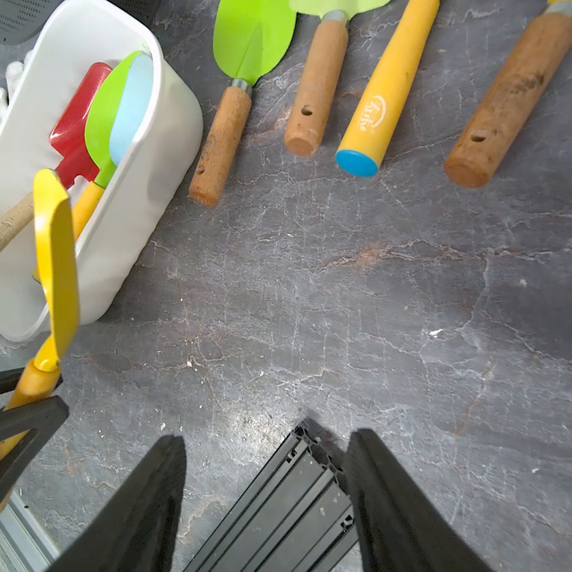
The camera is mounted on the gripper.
Prompt: 5 inches forward along the gripper axis — would that still leave it short of the pale blue shovel near [132, 108]?
Response: Yes.

Prompt: What lateral offset do the fingertips have to make up to be aligned with the green shovel near [102, 124]? (in inches)
Response: 6 inches left.

Prompt: Horizontal alignment with the red shovel near [73, 129] requires moving which way, left or right?
Response: Left.

Prompt: How far into the scene is the red shovel near [73, 129], counting from the camera? (in inches)
Response: About 12 inches.

Prompt: Move the end effector until it points at the pale blue shovel near [132, 108] — how far in each direction, sideways and vertical? (in inches)
Response: 5 inches left, 3 inches up.

